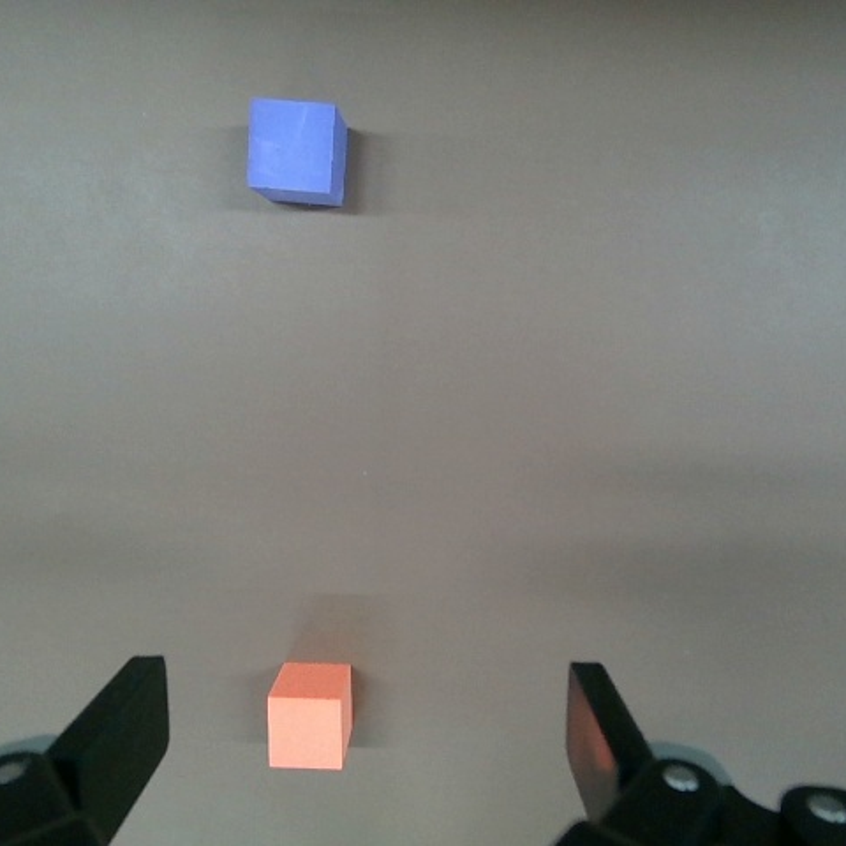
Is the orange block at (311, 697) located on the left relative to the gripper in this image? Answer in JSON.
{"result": true}
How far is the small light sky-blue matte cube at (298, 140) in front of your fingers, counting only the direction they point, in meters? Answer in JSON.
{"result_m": 0.335}
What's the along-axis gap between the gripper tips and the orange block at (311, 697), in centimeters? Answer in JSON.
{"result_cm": 36.0}
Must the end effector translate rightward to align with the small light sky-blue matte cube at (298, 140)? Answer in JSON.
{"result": false}
